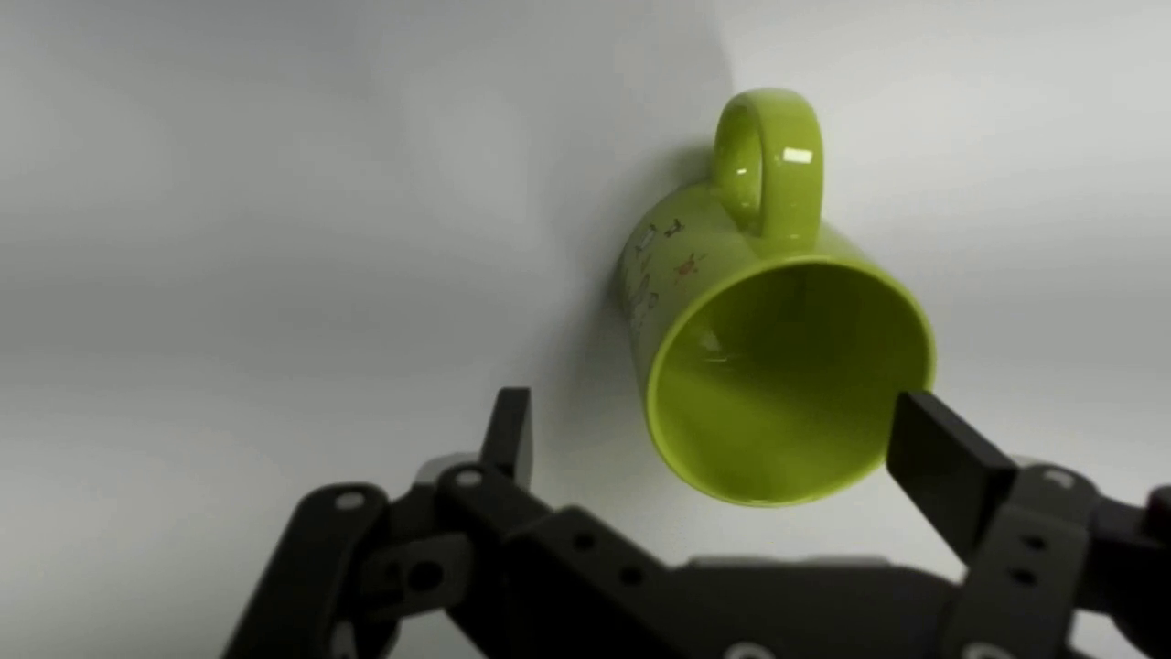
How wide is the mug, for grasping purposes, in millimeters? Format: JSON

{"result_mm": 71}

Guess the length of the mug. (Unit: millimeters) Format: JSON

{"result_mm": 118}

